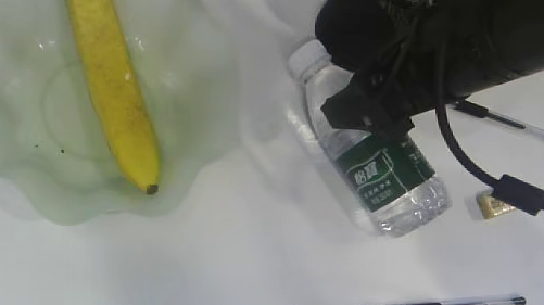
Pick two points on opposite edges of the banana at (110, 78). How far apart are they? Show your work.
Actual size ≈ 3.8 cm
Edges: (88, 86), (134, 71)
Size in pixels = √((134 - 88)² + (86 - 71)²) = 48 px
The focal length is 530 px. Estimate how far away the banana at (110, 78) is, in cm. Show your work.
Depth = focal length × actual size / size in pixels = 530 × 3.8 / 48 = 42.0 cm
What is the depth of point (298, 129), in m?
0.477
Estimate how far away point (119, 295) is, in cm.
41.1
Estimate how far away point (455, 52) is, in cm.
30.0
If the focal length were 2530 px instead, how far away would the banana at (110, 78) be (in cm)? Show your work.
Depth = focal length × actual size / size in pixels = 2530 × 3.8 / 48 = 200.3 cm
